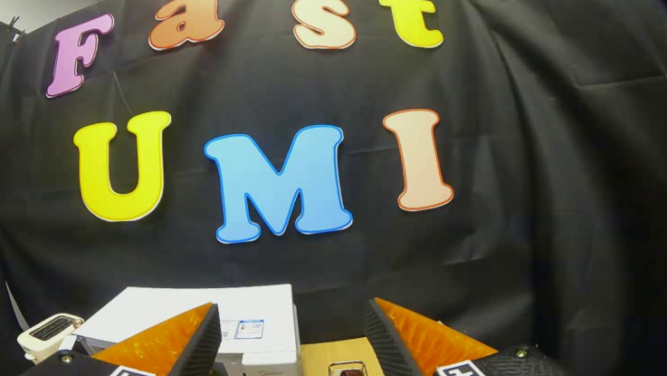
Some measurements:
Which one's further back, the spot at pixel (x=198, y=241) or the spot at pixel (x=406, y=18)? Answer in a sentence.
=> The spot at pixel (x=406, y=18) sits farther back.
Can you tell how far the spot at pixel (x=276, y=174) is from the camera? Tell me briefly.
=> Roughly 68.2 cm.
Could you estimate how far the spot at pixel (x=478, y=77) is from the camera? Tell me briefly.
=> About 77.9 cm from the camera.
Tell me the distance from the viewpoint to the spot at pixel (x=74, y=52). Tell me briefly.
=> Depth: 51.0 cm.
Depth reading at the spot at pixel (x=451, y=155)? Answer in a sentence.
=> The camera is 78.0 cm from the spot at pixel (x=451, y=155).
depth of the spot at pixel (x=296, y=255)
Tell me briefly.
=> Close to 69.4 cm.
